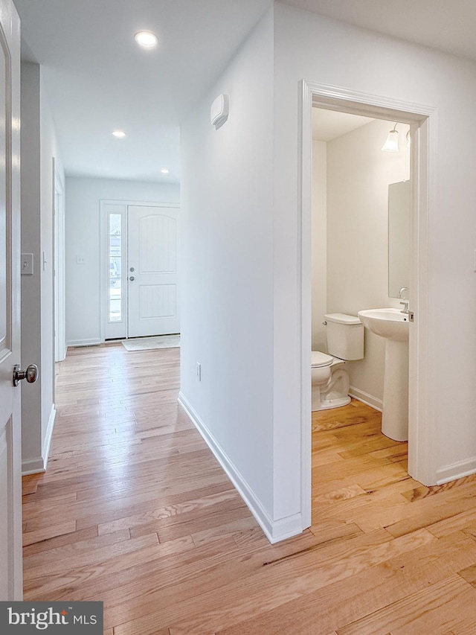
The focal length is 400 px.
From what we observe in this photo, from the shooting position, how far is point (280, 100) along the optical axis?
5.48 feet

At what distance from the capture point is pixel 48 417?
2.87m

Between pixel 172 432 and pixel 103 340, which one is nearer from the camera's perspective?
pixel 172 432

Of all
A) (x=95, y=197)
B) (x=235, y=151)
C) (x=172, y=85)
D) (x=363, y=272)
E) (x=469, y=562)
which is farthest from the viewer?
(x=95, y=197)

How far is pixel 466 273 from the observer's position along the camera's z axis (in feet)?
7.31

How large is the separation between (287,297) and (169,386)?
2.53m

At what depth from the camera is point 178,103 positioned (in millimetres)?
2801

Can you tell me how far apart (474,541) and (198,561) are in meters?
1.20

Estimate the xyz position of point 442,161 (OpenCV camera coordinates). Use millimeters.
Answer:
(1069, -814, 2100)

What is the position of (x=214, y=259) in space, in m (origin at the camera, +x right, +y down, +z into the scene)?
(-0.15, -0.36, 2.50)

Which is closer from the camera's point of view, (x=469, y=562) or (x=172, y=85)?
(x=469, y=562)

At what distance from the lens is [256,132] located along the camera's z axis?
184cm

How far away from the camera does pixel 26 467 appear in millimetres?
2344

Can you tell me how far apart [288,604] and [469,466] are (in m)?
1.48

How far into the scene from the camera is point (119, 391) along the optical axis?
12.7 ft

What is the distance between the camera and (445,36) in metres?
1.92

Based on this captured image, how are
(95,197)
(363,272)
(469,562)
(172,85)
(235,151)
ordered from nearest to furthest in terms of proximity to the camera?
(469,562), (235,151), (172,85), (363,272), (95,197)

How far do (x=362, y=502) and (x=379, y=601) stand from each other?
0.63 meters

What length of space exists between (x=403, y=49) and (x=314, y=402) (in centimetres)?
243

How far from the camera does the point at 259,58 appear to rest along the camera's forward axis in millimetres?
1787

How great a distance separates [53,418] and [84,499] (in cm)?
119

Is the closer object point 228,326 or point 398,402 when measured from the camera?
point 228,326

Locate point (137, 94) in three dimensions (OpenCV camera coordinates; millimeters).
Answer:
(-668, -1489, 2676)
